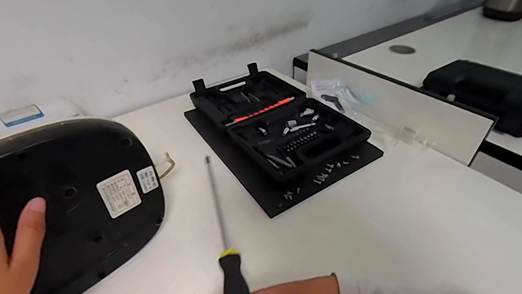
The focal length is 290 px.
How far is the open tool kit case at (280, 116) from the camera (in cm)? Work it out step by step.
Edges: (193, 80), (327, 158)
True size ≈ 32.5 cm
Apparent size = √((327 - 193)² + (158 - 80)²) = 155 px
Distance from the camera = focal length × true size / apparent size = 290 × 32.5 / 155 = 60.8 cm
